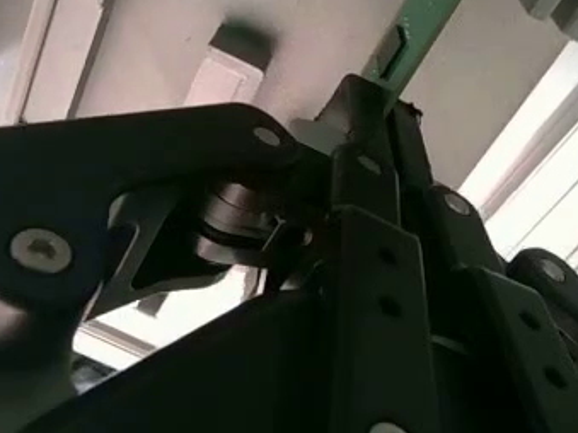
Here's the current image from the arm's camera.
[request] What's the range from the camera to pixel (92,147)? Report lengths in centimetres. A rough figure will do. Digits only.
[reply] 9
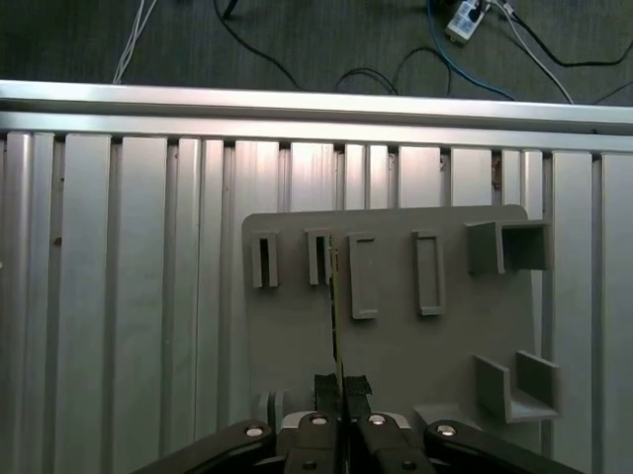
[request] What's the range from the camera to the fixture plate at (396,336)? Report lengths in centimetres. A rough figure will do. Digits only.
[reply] 28
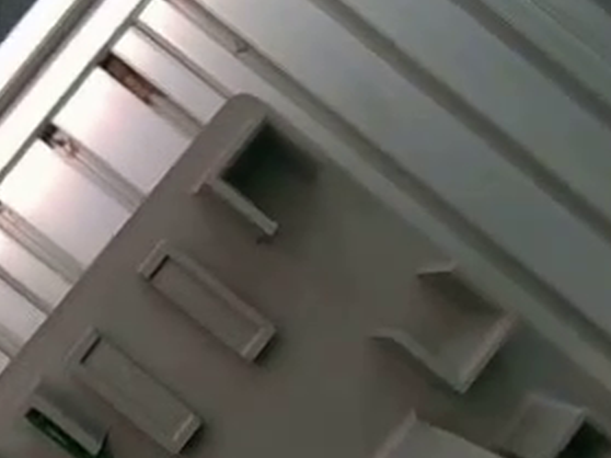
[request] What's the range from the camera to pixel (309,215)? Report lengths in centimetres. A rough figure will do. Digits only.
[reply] 37
